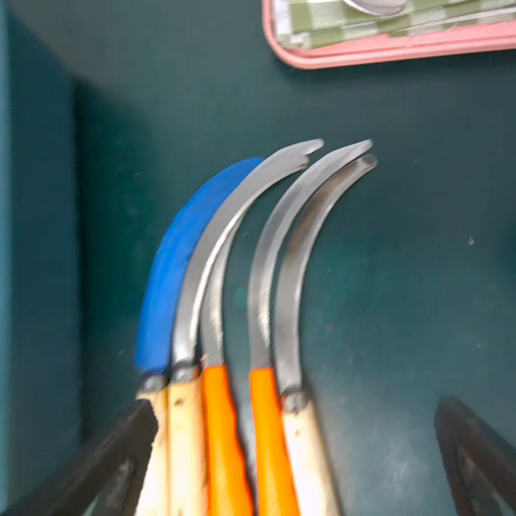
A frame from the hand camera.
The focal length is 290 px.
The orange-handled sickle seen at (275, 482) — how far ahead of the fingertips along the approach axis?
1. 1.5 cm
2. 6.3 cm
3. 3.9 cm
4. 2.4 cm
3
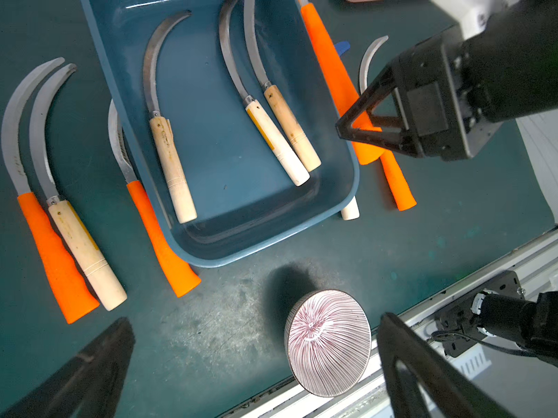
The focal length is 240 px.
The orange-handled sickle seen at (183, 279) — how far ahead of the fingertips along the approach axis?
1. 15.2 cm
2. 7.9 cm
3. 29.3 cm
1
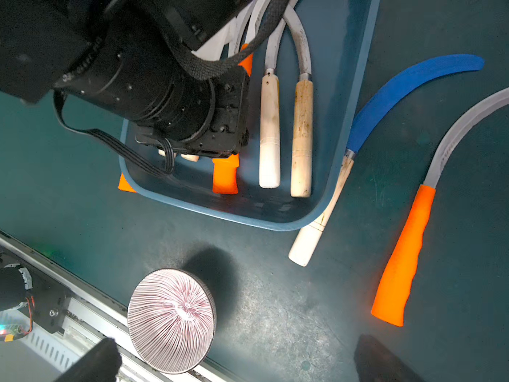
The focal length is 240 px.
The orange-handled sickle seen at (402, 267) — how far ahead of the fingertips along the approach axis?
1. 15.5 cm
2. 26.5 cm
1
